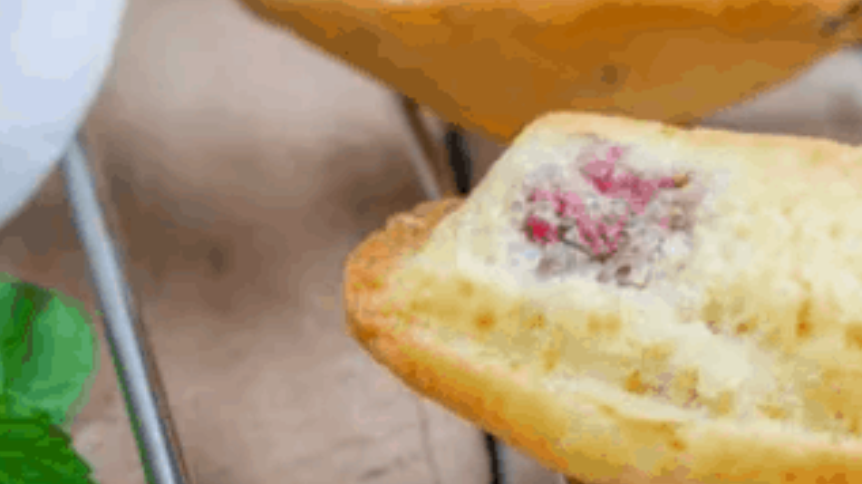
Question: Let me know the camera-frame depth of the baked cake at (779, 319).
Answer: 38.1 cm.

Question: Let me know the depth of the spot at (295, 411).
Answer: 42.6 cm.

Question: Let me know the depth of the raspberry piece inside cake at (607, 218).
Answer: 39.3 cm.

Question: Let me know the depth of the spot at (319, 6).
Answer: 44.7 cm.

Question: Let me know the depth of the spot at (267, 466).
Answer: 41.6 cm.

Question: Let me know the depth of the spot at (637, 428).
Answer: 37.5 cm.

